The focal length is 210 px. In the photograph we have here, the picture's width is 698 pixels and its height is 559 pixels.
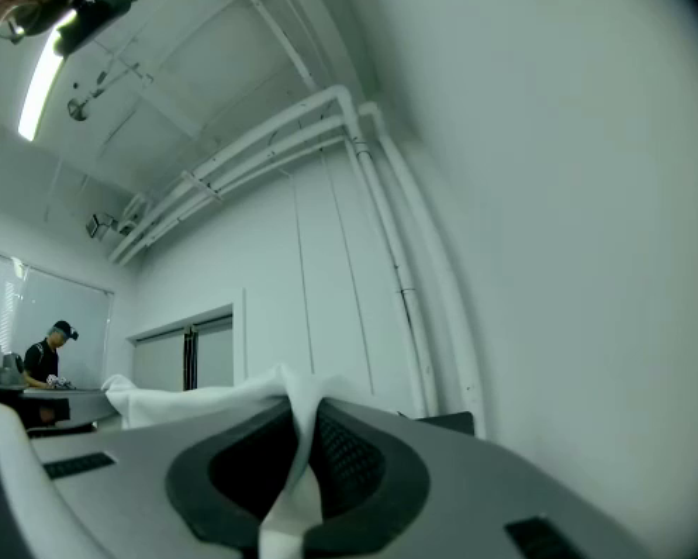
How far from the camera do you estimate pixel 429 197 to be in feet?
3.883

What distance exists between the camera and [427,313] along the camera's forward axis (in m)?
1.002

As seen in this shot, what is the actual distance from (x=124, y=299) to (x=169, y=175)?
173.6 centimetres

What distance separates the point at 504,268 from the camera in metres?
0.875

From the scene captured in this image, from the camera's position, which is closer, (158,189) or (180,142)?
(180,142)

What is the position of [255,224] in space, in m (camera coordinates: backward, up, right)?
(-1.543, 0.443, -0.720)

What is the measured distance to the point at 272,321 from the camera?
1222 millimetres

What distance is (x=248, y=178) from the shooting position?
5.066 ft

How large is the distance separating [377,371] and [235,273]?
47.07 inches

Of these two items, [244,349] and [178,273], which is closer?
[244,349]

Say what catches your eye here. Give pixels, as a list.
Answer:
- person (45, 359)
- cloth (287, 510)

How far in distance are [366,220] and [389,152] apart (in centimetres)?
51.1

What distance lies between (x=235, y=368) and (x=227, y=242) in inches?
40.65

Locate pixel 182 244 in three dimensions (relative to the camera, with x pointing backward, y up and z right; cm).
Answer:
(-186.3, 41.6, -177.3)

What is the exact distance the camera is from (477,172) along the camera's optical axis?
83.7cm

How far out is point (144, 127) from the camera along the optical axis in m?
1.341

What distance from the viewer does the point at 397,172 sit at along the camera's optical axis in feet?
4.084

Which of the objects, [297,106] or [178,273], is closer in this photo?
[297,106]
